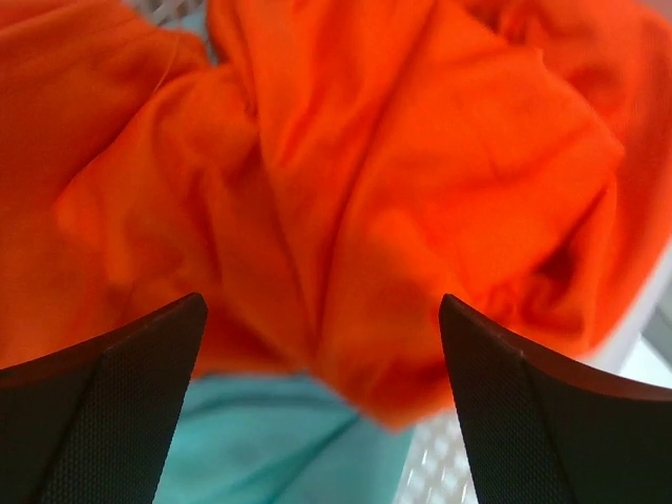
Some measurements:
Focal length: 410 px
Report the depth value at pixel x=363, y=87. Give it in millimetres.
166
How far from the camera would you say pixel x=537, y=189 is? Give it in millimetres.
177
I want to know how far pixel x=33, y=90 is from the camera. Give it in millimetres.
144
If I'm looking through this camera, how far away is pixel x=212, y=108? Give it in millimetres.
171
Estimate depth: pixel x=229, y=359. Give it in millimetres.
191
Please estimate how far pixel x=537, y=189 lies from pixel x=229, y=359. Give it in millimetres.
157
